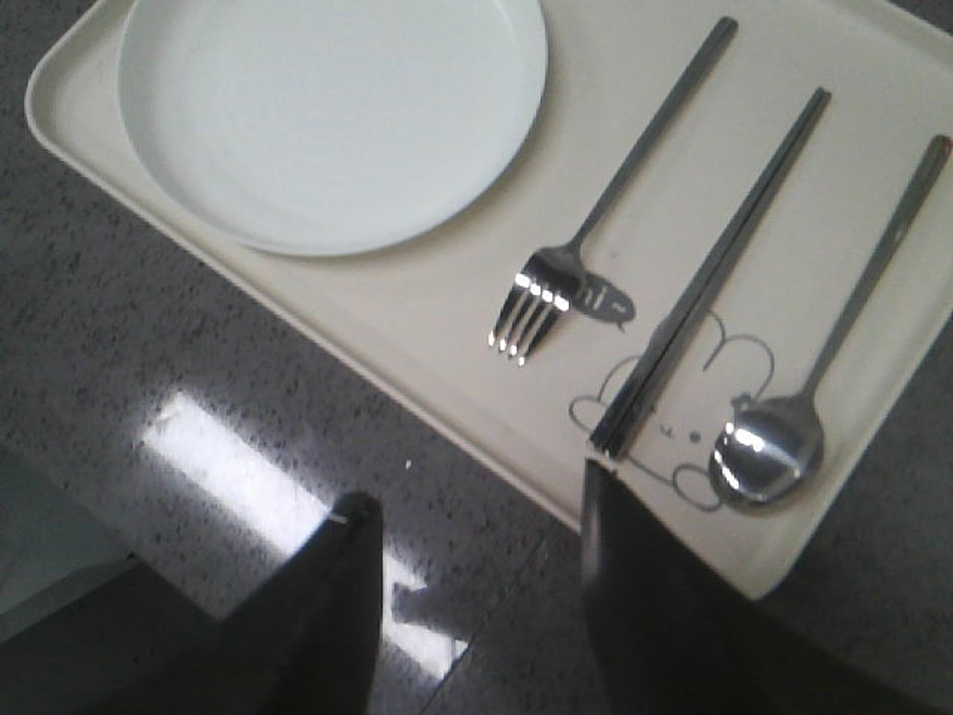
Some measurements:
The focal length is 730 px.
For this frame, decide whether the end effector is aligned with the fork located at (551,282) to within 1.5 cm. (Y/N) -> N.
